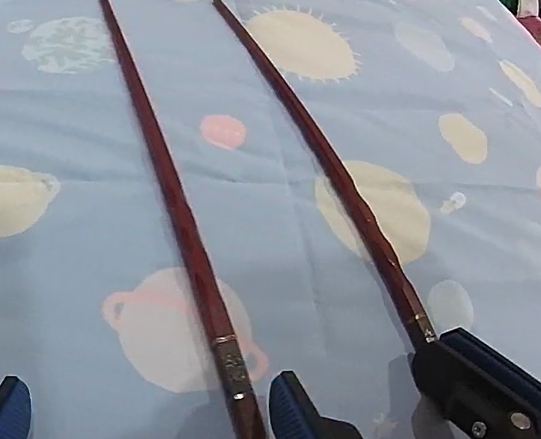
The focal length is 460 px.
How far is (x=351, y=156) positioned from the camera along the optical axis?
203mm

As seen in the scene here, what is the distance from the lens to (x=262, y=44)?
232 mm

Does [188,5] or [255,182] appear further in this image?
[188,5]

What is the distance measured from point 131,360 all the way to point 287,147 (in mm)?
109

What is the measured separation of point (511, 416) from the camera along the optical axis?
0.367ft

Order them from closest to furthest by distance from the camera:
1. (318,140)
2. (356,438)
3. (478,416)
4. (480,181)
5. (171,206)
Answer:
(356,438), (478,416), (171,206), (318,140), (480,181)

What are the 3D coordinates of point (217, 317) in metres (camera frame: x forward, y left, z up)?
(0.141, 0.016, -0.031)

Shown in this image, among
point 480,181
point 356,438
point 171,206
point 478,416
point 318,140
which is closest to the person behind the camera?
point 356,438

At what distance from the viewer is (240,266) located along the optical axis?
0.155 metres

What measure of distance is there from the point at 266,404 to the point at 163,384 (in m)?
0.032

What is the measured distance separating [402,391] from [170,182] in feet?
0.367

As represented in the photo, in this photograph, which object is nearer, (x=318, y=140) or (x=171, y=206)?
(x=171, y=206)

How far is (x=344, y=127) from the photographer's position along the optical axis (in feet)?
0.697

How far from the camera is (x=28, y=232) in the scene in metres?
0.139

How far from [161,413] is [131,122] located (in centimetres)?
11.4

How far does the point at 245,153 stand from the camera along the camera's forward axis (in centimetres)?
18.5

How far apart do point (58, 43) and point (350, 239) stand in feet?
0.530

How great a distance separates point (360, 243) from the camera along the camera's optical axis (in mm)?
177

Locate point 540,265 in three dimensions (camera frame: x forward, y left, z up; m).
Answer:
(0.207, -0.142, -0.019)

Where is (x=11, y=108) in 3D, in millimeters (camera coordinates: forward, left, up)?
(166, 105, 49)

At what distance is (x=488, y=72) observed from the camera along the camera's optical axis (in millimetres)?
298

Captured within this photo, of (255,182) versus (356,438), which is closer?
(356,438)

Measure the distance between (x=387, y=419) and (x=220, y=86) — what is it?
15.4 cm
